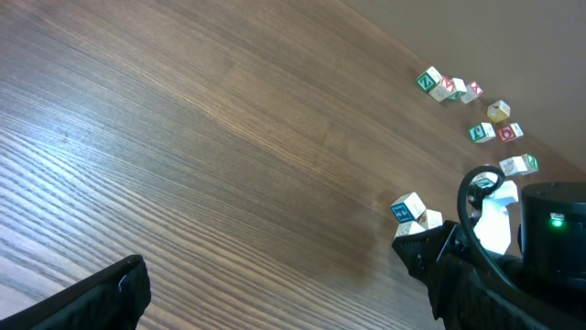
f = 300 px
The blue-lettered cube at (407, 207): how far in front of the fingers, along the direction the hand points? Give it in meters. Something like 0.268 m.
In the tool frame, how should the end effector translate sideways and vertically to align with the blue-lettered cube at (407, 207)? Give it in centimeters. It's 15.5 cm to the right and 15.7 cm down in the gripper's frame.
